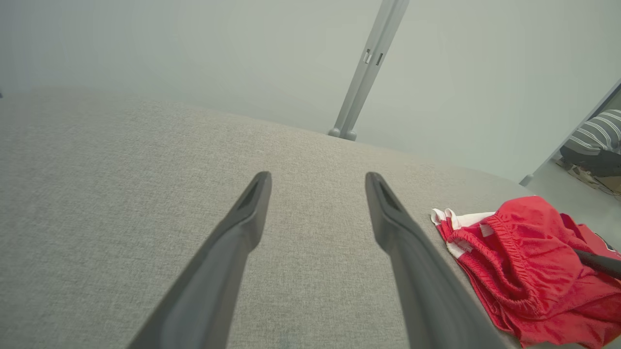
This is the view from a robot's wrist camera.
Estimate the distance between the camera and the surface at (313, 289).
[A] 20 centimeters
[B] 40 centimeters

[A] 20 centimeters

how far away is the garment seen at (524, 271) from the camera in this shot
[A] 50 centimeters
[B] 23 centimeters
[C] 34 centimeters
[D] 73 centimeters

[B] 23 centimeters

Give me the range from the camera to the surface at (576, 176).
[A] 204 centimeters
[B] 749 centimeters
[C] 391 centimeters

[A] 204 centimeters

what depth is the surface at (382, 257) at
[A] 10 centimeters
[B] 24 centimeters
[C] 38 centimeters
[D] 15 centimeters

[B] 24 centimeters

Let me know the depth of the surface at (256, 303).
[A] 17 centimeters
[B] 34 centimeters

[A] 17 centimeters

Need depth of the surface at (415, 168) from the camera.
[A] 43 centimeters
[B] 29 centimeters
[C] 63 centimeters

[A] 43 centimeters

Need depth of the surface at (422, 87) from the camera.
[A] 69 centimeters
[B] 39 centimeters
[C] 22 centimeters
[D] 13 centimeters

[A] 69 centimeters

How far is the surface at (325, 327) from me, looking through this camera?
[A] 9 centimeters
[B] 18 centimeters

[B] 18 centimeters

